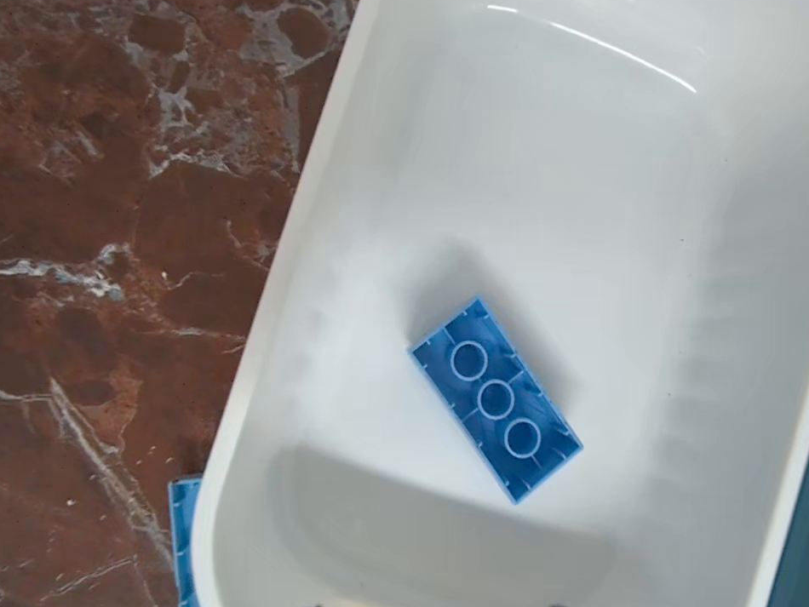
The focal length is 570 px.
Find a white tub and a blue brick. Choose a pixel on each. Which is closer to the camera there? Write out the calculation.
White tub: pixel (601, 148), depth ~ 22.9 cm
Blue brick: pixel (522, 436), depth ~ 20.2 cm
Compare the depths: 20.2 < 22.9
Closer: blue brick
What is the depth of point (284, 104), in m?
0.220
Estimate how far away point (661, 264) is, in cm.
23.1
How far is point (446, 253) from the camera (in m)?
0.222
